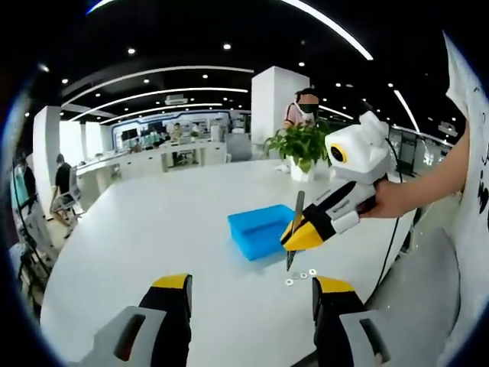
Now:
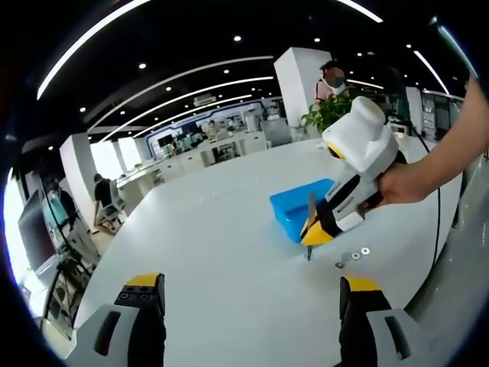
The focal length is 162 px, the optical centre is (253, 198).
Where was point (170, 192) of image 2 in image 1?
[130, 191]
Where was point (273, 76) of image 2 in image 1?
[248, 90]
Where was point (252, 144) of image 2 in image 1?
[212, 154]
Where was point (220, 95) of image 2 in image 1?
[192, 99]
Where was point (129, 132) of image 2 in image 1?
[98, 117]
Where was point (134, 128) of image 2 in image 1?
[104, 114]
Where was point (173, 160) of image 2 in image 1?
[133, 156]
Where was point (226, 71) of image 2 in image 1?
[205, 76]
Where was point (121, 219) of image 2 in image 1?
[76, 211]
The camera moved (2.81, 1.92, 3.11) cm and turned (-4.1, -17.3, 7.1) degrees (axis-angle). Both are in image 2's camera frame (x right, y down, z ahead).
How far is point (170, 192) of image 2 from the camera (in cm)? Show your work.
Match in image 1: (130, 191)
Lens distortion: too large to triangulate
Depth ≈ 80.2 cm
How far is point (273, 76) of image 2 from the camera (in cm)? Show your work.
Match in image 1: (248, 90)
Lens distortion: too large to triangulate
Depth ≈ 397.8 cm
